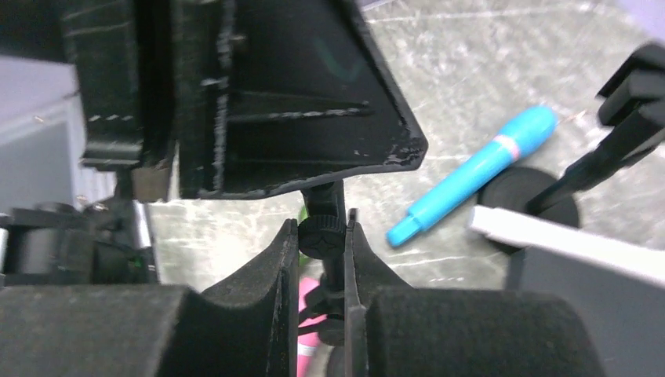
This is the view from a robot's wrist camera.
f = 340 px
(1) How far off is the surface at (239, 225) from whoever took this picture (cm)?
Solution: 42.0
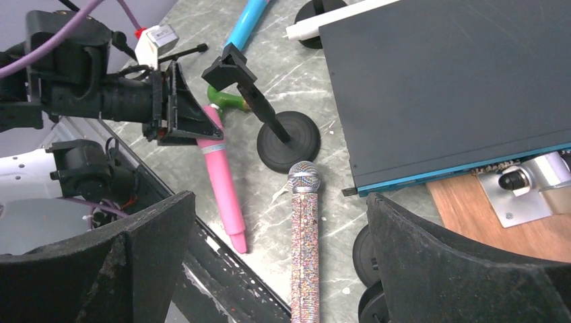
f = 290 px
(2) How far off is the surface at (193, 274) from whoever took this picture (cm)?
Solution: 48.3
